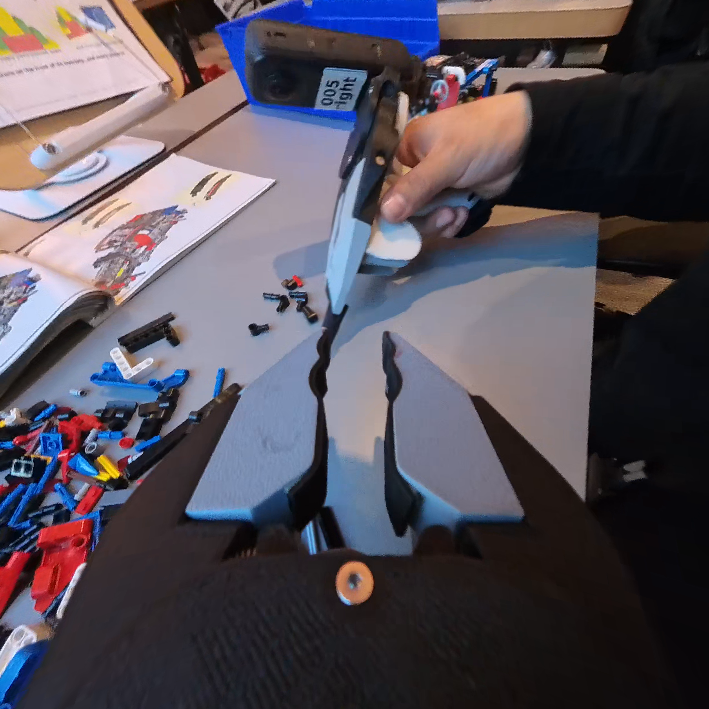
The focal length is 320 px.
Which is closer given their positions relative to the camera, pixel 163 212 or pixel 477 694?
pixel 477 694

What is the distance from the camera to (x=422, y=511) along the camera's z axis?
0.07m

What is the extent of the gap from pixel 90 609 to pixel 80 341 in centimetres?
30.8

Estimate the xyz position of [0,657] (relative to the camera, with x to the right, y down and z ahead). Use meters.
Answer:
(-0.168, 0.144, 0.148)

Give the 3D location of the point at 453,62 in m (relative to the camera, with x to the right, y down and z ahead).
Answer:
(0.136, -0.396, 0.440)

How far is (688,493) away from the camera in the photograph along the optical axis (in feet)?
0.48

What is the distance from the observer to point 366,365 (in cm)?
23.7

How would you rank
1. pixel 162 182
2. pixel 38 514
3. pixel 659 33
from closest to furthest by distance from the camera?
1. pixel 38 514
2. pixel 162 182
3. pixel 659 33

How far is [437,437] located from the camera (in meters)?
0.08

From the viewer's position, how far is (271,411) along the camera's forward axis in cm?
8.8

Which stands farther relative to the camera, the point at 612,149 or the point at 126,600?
the point at 612,149

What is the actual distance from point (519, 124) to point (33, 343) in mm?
400

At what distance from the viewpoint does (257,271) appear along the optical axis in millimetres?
314

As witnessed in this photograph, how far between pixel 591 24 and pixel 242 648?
816 millimetres

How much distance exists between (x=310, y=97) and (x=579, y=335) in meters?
0.26

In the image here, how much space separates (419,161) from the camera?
0.792 feet

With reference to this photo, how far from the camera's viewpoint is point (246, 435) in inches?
3.16

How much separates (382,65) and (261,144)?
1.115ft

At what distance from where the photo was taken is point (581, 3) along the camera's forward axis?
513 millimetres

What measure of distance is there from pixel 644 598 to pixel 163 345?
0.34 meters

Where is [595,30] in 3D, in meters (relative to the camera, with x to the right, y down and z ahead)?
(0.378, -0.507, 0.506)

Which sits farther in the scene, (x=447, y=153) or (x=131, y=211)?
(x=131, y=211)

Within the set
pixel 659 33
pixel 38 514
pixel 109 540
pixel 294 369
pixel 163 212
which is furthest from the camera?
pixel 659 33
